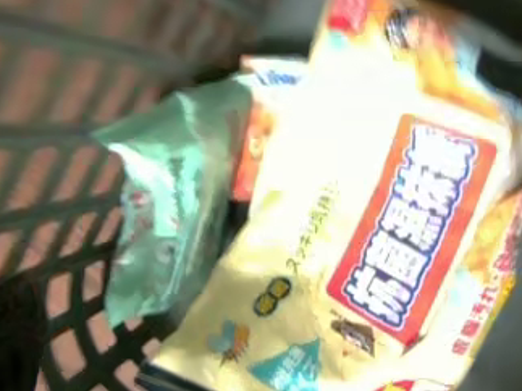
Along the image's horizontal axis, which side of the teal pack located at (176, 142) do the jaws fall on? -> right
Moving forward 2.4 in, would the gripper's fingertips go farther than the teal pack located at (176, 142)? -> No.
